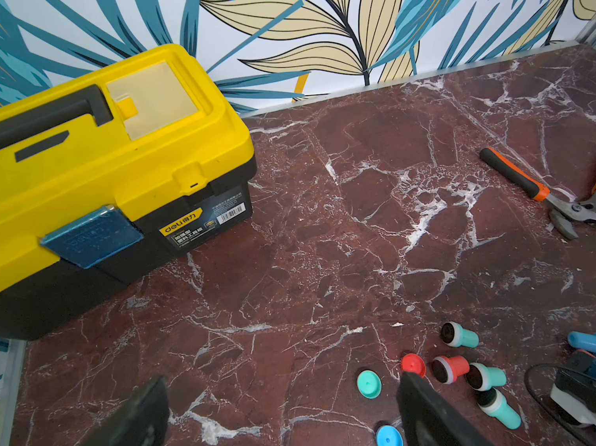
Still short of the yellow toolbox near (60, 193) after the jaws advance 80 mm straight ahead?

Yes

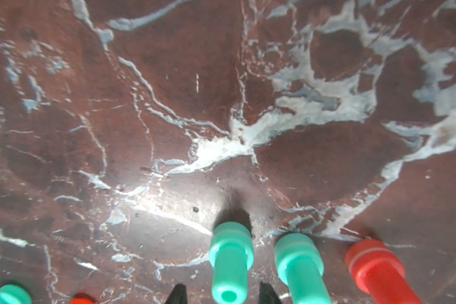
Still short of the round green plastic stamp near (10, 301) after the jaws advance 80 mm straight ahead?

No

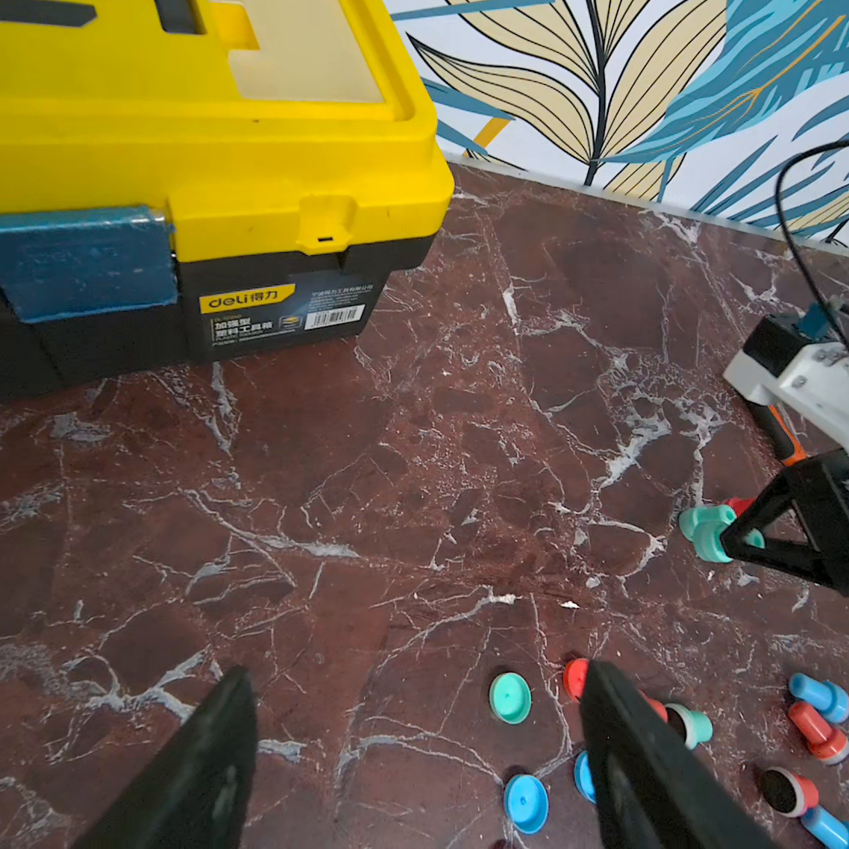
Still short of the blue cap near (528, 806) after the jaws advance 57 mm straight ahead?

Yes

